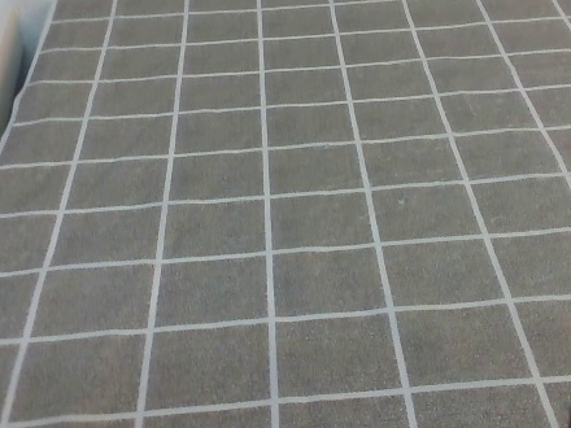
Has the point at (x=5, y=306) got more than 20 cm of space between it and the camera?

yes

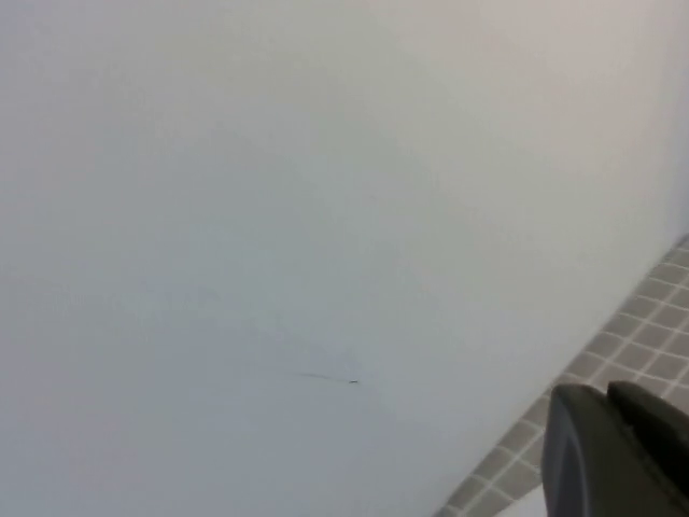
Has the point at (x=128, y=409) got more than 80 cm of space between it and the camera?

no

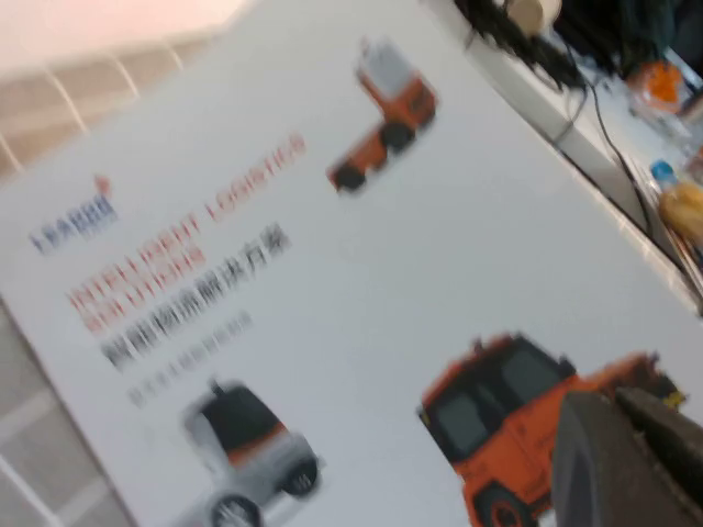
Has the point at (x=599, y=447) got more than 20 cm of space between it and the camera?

no

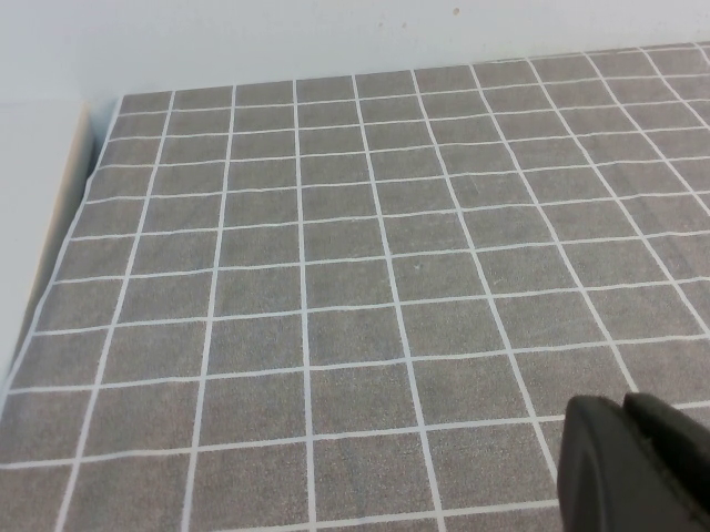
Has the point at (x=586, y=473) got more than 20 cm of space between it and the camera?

no

